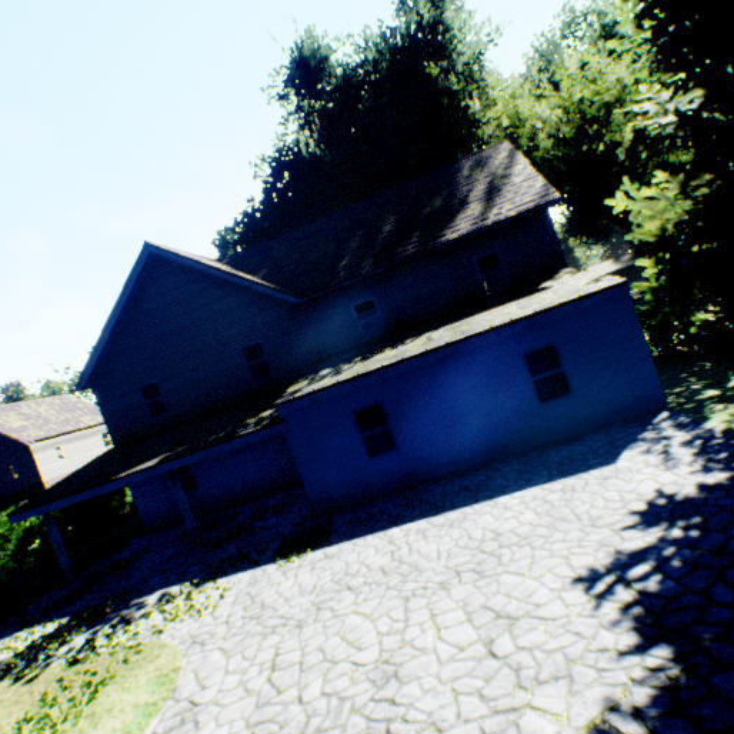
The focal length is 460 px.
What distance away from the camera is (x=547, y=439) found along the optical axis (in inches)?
477

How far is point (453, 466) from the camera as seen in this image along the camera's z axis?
12728 mm

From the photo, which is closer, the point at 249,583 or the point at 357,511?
the point at 249,583

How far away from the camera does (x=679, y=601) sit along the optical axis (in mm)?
4902

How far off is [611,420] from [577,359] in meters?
1.87

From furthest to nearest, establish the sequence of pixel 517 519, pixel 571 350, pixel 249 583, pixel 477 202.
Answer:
1. pixel 477 202
2. pixel 571 350
3. pixel 249 583
4. pixel 517 519

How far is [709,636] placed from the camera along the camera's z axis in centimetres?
433

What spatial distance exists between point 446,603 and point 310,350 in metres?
13.1

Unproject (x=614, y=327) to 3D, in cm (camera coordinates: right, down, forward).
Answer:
(649, -103, 1154)

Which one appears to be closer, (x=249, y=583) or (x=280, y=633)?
(x=280, y=633)

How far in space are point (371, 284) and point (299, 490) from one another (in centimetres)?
837

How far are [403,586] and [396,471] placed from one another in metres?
5.55

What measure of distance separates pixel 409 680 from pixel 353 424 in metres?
8.16

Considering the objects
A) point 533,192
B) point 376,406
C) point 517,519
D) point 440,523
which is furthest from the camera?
point 533,192

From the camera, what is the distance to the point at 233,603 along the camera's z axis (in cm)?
952

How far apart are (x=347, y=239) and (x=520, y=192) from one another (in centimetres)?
748

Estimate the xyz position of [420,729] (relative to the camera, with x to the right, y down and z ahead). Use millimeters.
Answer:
(556, 3684, 4639)

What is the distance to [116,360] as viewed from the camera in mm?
20410

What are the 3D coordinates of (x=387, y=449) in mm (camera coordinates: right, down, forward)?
(638, 2396, 13346)

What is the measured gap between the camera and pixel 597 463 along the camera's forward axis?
31.1 ft

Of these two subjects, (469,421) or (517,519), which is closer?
(517,519)

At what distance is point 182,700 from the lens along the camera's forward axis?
22.3 ft

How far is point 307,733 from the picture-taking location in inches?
205
